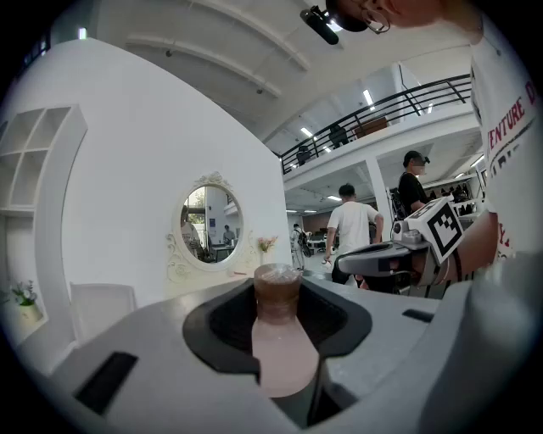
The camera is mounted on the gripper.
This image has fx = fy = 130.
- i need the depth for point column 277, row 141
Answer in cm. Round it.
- It's roughly 509 centimeters from the lens.
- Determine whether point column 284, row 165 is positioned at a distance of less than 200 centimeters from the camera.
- No.
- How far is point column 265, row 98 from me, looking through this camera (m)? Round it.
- It's 3.70 meters away.
